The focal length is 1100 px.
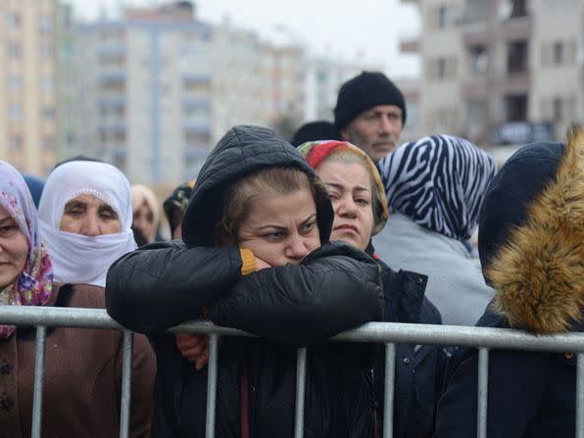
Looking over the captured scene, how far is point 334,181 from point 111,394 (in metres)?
1.10

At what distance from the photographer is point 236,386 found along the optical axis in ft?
10.00

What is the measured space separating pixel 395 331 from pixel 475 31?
196ft

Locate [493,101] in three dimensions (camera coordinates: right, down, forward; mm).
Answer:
(10869, -6350, 59907)

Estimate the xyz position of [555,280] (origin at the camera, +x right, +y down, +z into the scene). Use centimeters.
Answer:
(69, 16, 292)

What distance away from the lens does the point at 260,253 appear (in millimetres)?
3050

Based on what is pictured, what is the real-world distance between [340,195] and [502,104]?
57616mm

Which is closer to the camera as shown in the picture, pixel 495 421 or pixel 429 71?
pixel 495 421

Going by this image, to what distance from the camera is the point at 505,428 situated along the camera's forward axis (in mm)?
2965

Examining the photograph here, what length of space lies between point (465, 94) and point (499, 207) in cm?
5988

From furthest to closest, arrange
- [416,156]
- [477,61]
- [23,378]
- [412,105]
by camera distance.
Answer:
[412,105]
[477,61]
[416,156]
[23,378]

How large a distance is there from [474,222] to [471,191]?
172 mm

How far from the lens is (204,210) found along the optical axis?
10.0 ft

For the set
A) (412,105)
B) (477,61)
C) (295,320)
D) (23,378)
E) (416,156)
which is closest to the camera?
(295,320)

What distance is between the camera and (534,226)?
117 inches

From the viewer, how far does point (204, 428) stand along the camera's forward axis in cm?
304

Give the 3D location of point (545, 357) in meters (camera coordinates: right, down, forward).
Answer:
(0.68, 0.37, 3.00)

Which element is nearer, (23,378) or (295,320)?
(295,320)

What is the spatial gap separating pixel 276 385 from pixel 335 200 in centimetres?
108

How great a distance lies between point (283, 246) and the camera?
121 inches

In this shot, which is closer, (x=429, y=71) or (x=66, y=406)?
(x=66, y=406)

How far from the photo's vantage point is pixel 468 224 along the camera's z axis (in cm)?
455

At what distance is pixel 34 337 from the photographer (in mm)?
3478
